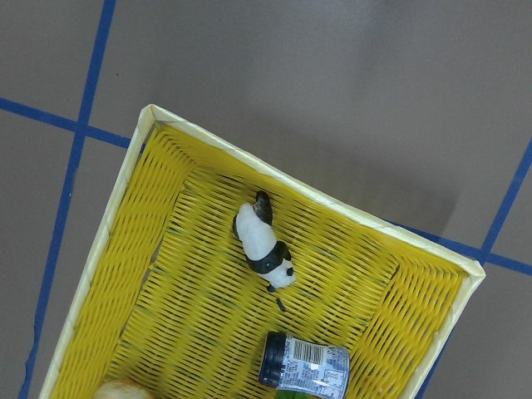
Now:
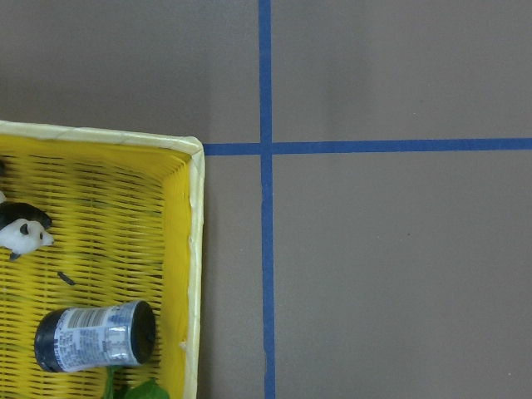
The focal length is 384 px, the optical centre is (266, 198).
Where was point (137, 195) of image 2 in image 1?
[368, 261]
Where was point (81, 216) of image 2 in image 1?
[313, 261]
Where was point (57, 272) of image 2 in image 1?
[276, 298]
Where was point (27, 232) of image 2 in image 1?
[291, 274]
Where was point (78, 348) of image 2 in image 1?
[299, 378]
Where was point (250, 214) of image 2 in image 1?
hidden
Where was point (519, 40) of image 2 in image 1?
out of view
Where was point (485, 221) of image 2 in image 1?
out of view
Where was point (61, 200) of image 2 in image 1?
[301, 242]
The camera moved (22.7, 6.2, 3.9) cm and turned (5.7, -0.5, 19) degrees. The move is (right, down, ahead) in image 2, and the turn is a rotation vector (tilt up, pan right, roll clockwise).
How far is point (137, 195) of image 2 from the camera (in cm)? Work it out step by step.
Same point in image 1: (368, 261)
Lens distortion: small
With the camera's turn undone = (368, 261) rotated by (-5.7, 0.5, -19) degrees = (395, 262)
Shift in x = 395 - 137 = 258 px
Pixels from centre = 395 - 266 = 129 px
Depth = (focal length · move right - pixels from centre · move ahead) / shift = (384 · 22.7 - 129 · 3.9) / 258 = (8716.8 - 503.1) / 258 = 8213.7 / 258 = 31.8 cm
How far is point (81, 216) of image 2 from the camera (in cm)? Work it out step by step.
Same point in image 1: (313, 261)
Lens distortion: small
With the camera's turn undone = (313, 261) rotated by (-5.7, 0.5, -19) degrees = (342, 281)
Shift in x = 342 - 81 = 261 px
Pixels from centre = 342 - 266 = 76 px
Depth = (focal length · move right - pixels from centre · move ahead) / shift = (384 · 22.7 - 76 · 3.9) / 261 = (8716.8 - 296.4) / 261 = 8420.4 / 261 = 32.3 cm
